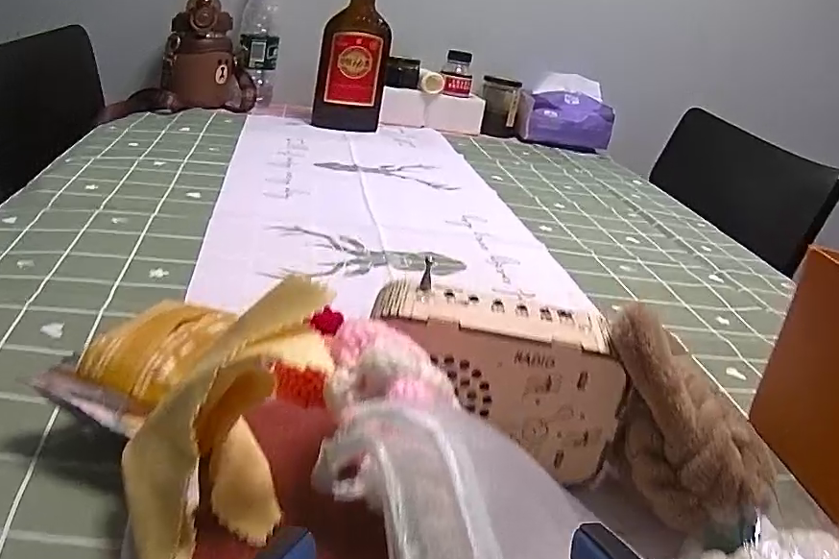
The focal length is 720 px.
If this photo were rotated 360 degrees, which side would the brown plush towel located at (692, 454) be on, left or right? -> Right
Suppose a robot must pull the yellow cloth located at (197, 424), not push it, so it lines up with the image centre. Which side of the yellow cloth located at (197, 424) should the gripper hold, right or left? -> Right
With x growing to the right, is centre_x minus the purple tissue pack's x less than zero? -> Yes
